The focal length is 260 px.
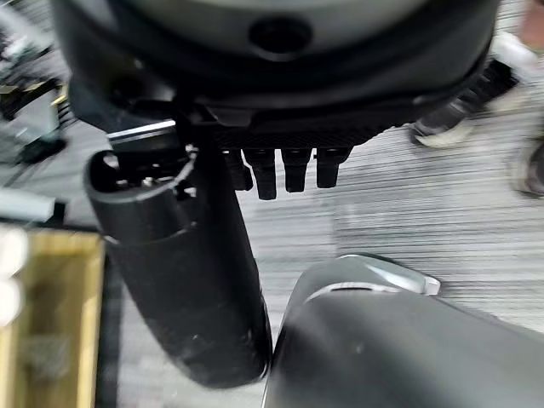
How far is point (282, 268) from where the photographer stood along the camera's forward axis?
0.604 meters

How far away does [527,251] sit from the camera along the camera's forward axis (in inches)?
18.88

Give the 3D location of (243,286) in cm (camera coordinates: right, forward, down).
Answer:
(-0.9, 8.3, 2.7)

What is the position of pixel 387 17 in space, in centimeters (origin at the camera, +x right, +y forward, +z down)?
(2.0, 4.6, -3.3)

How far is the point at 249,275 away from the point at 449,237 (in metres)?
0.569

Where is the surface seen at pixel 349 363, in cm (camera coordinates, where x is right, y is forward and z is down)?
(2.2, 7.2, 4.5)

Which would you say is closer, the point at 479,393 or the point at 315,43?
the point at 315,43

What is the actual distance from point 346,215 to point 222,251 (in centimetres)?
54.3

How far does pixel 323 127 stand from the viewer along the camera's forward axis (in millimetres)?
70

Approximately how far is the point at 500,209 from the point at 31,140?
1349mm

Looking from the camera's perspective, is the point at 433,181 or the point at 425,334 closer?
the point at 425,334

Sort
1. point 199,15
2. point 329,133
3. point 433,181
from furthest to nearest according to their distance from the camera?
point 433,181 → point 329,133 → point 199,15

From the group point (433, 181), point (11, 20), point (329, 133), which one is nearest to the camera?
point (329, 133)

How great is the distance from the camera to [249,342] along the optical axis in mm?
93

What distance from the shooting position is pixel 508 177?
50.6 centimetres

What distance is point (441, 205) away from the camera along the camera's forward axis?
533 millimetres

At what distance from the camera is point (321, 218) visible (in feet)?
1.965

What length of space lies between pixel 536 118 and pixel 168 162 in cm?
73.2

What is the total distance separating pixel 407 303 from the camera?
94 millimetres

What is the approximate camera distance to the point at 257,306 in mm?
90

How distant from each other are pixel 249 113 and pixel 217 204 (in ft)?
0.081

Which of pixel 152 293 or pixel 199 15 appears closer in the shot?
pixel 199 15

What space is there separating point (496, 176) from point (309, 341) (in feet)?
2.035
